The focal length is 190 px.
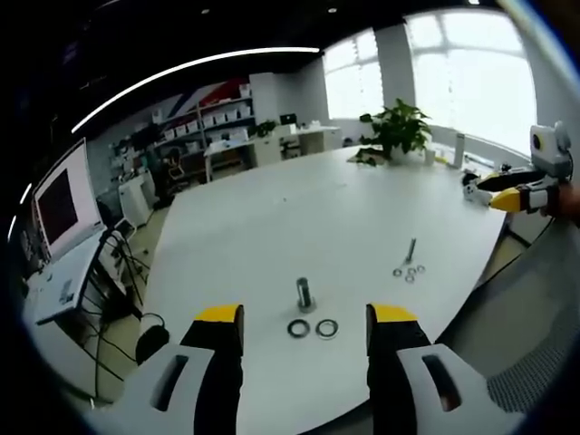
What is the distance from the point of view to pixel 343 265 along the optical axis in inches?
14.84

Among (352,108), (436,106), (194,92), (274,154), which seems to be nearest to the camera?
(436,106)

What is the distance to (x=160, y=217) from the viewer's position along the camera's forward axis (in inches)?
109.01

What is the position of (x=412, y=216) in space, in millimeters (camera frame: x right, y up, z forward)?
(321, 16, 495)

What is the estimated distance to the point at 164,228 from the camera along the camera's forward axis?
24.28 inches

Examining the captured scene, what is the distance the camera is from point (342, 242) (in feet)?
1.447

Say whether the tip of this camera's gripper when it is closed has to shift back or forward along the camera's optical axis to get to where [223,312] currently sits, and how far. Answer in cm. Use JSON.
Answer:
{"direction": "back", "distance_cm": 3.5}

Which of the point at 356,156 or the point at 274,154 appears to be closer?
the point at 356,156

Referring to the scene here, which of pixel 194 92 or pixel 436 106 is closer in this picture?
pixel 436 106

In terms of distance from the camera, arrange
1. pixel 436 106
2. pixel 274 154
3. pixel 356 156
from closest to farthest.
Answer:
pixel 356 156, pixel 436 106, pixel 274 154

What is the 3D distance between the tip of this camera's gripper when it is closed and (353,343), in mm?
187

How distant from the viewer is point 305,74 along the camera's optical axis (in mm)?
4138

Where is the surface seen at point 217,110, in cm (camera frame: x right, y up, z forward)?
(-230.5, 303.0, 422.1)

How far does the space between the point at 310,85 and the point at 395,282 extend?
535.5cm

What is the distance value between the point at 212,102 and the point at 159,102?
165.1cm

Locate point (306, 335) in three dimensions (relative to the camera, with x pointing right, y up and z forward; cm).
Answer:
(0.6, -17.5, 25.8)

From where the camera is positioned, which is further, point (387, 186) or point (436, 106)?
point (436, 106)

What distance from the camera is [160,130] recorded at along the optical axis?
3758mm

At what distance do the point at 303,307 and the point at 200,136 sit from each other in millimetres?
5434

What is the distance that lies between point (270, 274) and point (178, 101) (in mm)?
5772

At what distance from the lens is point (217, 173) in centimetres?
410.2

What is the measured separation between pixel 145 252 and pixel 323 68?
5.051 m

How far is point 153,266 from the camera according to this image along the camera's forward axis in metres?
0.425

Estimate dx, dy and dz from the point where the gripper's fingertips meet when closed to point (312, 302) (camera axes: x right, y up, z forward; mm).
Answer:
(19, -87, 182)

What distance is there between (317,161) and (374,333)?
1.099 metres

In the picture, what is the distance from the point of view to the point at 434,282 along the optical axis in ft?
0.967

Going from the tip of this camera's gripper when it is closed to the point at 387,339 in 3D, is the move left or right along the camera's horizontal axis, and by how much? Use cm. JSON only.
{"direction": "right", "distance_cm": 4.1}
